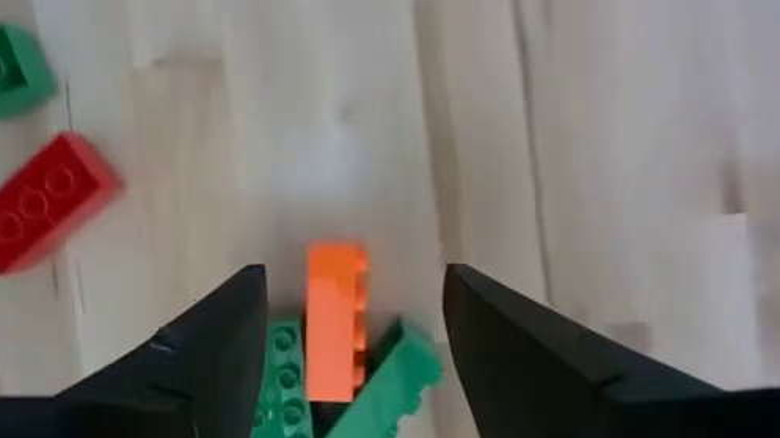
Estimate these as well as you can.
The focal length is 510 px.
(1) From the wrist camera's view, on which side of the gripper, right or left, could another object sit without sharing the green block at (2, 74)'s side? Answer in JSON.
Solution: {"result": "right"}
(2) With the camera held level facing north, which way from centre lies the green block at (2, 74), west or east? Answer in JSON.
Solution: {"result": "west"}
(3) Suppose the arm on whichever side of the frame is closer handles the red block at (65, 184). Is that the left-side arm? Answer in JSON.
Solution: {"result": "yes"}
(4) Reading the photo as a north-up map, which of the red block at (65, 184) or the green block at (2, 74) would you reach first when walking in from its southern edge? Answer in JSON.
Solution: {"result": "the red block"}
